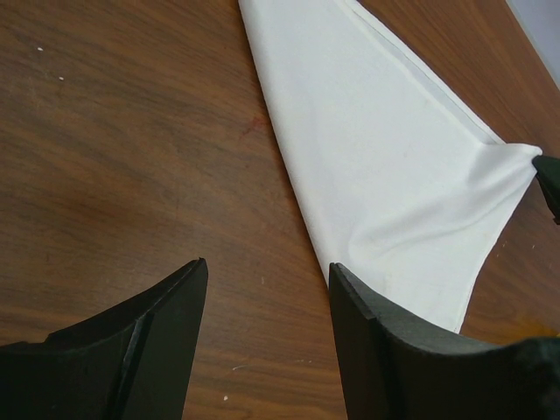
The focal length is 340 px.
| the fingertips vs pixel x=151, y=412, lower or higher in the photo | higher |
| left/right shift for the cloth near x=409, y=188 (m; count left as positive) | -0.14 |
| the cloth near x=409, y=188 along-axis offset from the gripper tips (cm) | 18 |
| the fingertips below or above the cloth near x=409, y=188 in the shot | below |
